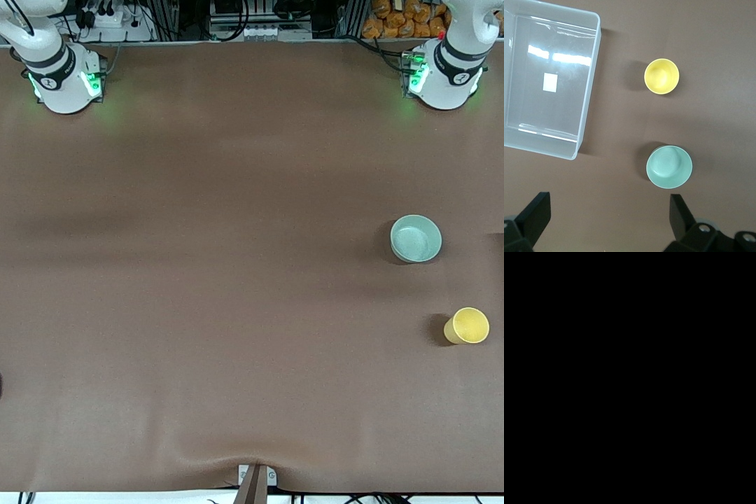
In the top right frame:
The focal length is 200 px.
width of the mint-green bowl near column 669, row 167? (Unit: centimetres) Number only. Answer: 12.3
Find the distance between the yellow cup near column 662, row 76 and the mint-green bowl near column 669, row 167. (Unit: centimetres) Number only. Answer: 25.0
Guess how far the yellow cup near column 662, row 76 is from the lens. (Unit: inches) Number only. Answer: 20.7
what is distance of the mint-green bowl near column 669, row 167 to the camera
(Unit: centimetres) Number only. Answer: 57.7
